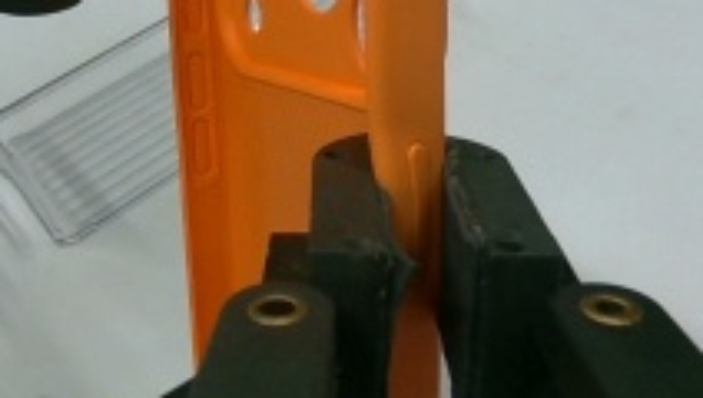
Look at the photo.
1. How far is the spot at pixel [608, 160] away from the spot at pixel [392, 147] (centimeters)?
My estimate is 23.5 cm.
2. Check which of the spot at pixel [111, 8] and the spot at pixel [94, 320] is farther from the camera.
The spot at pixel [111, 8] is the more distant one.
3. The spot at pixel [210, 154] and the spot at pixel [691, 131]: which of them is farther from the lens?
I think the spot at pixel [691, 131].
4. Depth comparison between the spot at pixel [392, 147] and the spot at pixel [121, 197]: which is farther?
The spot at pixel [121, 197] is more distant.
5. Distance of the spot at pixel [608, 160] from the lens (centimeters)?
29.1 cm from the camera.
